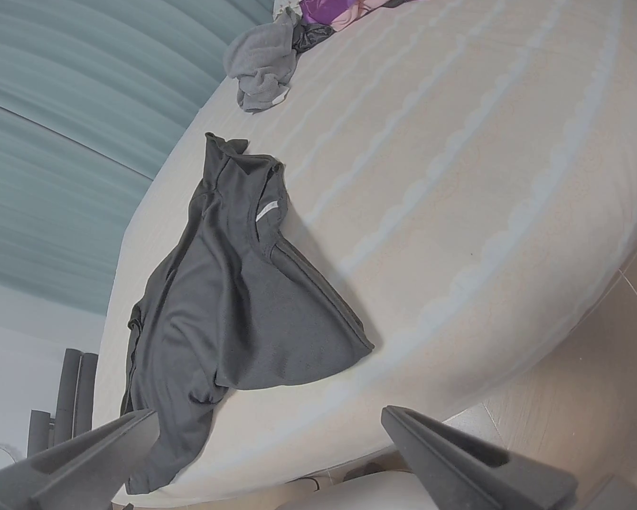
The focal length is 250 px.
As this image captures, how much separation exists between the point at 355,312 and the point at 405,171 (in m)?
0.125

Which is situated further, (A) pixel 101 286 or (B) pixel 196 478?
(A) pixel 101 286

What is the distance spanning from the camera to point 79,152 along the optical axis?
106.4 centimetres

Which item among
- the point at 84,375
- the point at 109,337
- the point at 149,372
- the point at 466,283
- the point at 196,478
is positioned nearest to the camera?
the point at 466,283

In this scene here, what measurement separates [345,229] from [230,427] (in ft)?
0.727

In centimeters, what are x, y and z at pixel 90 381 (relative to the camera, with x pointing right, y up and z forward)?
(-196.2, -106.7, 136.9)

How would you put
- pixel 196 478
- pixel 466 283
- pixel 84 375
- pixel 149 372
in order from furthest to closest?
pixel 84 375 → pixel 149 372 → pixel 196 478 → pixel 466 283

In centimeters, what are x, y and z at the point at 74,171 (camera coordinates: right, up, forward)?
(-154.7, 63.6, 110.0)

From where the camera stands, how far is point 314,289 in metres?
0.170

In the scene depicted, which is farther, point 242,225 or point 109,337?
point 109,337

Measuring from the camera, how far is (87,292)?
1.642 m

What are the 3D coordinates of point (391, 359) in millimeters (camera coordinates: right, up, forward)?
(50, -67, 154)

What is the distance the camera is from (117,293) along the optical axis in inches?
30.81

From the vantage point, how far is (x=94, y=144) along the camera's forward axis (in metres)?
1.093

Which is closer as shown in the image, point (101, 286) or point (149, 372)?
point (149, 372)

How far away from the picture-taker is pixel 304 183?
0.282 m

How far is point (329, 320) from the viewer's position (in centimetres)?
17.8

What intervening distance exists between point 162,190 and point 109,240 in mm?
1210

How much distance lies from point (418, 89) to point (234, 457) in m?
0.417

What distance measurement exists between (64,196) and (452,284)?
2.114 metres

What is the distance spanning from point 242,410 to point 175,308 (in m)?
0.230

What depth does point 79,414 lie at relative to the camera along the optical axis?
1.098 meters

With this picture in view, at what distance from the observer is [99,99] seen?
971mm
